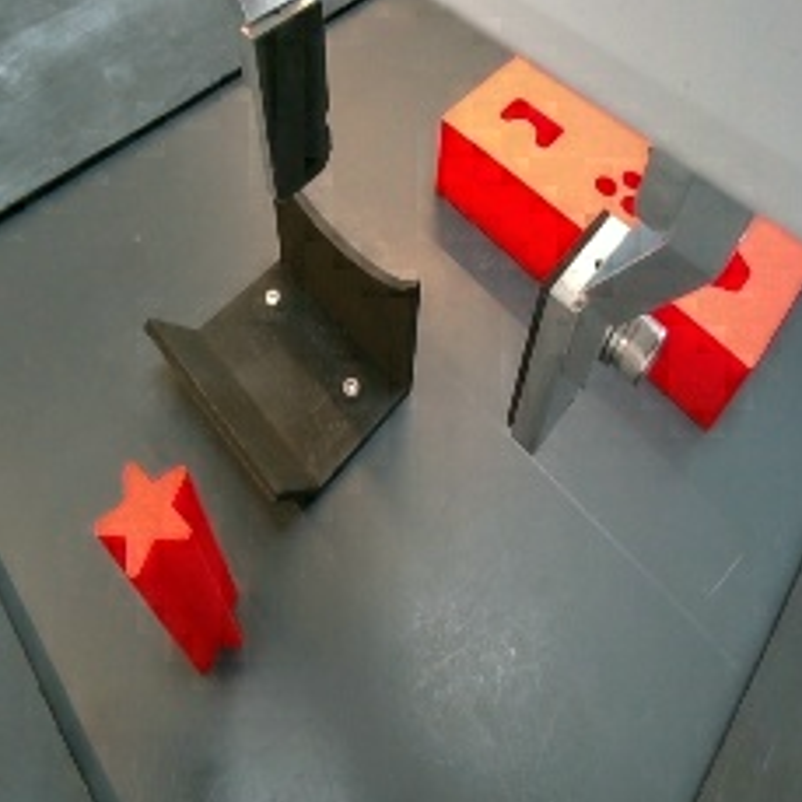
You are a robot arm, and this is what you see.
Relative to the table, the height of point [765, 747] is 18 mm.
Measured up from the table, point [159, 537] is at 100 mm.
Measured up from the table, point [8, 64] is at 52 mm.
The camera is 284 mm above the table.
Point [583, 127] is 50 mm above the table.
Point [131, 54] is 34 mm above the table.
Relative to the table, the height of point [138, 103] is 16 mm.
